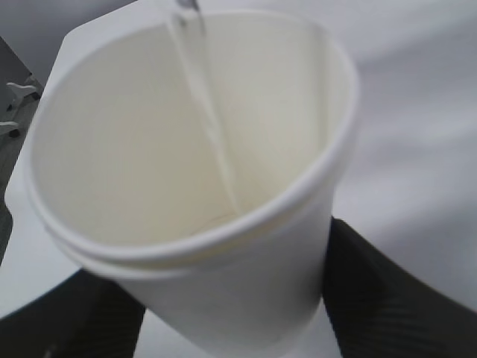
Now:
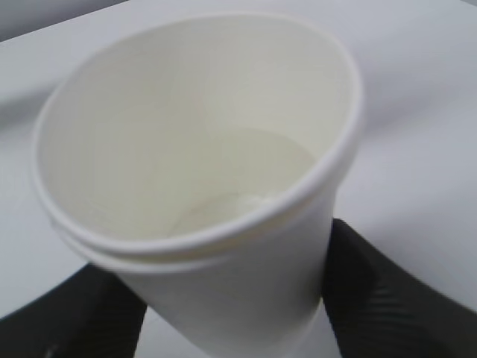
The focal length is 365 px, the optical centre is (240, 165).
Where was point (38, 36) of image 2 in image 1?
[124, 13]
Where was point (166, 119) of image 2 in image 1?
[285, 74]
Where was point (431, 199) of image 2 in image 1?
out of view
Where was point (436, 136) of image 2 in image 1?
out of view
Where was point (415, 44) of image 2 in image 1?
out of view
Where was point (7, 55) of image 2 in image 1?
[98, 33]
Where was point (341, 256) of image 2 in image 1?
on the gripper
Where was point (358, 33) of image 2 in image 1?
out of view
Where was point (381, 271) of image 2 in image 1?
on the gripper
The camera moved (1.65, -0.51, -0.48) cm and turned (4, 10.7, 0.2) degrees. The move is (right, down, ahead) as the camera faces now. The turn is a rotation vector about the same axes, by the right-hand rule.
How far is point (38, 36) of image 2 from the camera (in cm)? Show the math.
In image 1: (124, 13)
Lens distortion: small
Without the rotation = (124, 13) rotated by (-4, -10.7, -0.2) degrees = (47, 32)
Shift in x = 47 − 38 = 9 px, too small to triangulate
Depth ≈ 63.4 cm
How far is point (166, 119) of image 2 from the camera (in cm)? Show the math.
In image 1: (285, 74)
Lens distortion: small
Without the rotation = (285, 74) rotated by (-4, -10.7, -0.2) degrees = (216, 101)
Shift in x = 216 − 166 = 50 px
Pixels from centre = 216 − 240 = -24 px
Depth = (focal length × move right − pixels from centre × move ahead) ÷ shift = (365 × 1.65 − (-24) × (-0.48)) ÷ 50 = (602.25 − 11.52) ÷ 50 = 590.73 ÷ 50 = 11.8 cm
